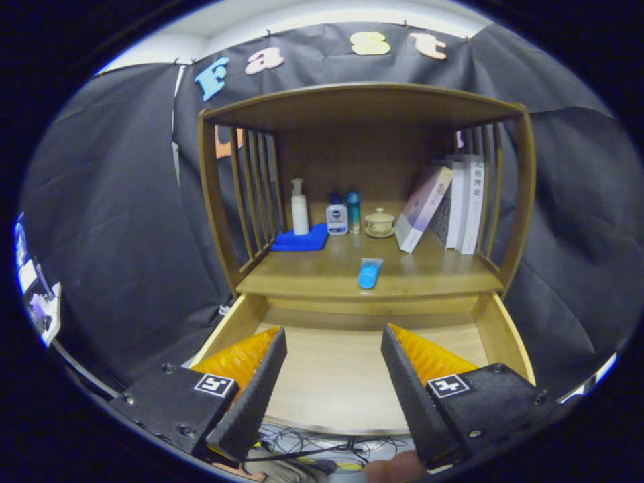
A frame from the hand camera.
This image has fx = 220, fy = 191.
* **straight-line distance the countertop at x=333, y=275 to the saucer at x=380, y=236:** 223 millimeters
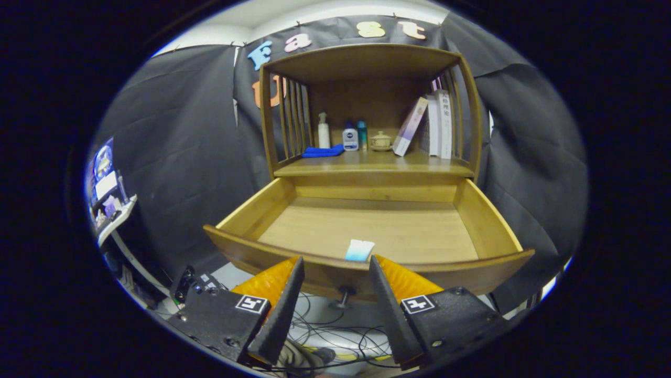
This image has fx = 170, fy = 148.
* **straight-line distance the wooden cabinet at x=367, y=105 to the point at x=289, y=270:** 704 millimeters
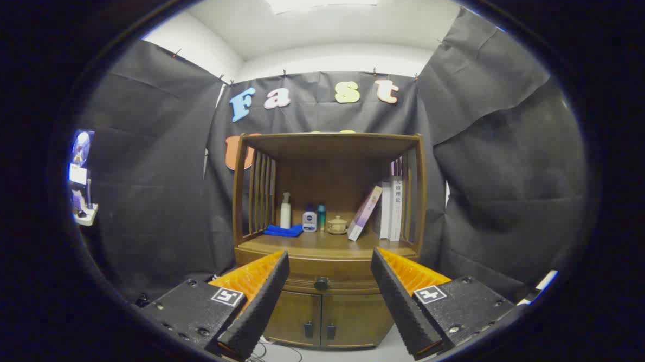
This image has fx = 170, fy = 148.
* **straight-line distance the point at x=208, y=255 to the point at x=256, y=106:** 1485 millimeters
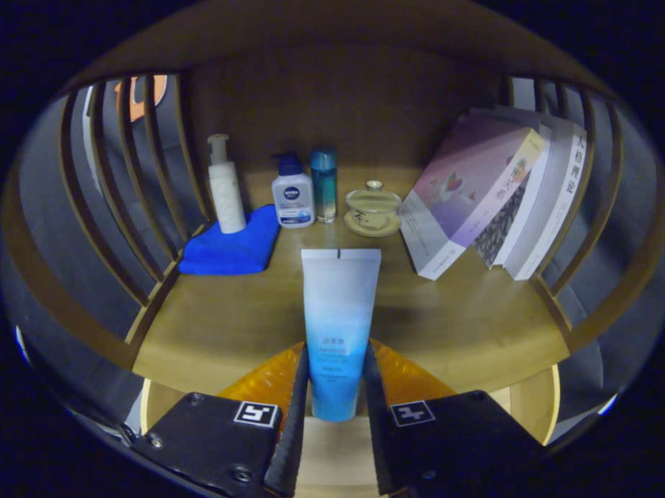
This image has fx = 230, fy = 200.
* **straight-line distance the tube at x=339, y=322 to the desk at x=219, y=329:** 165 millimeters
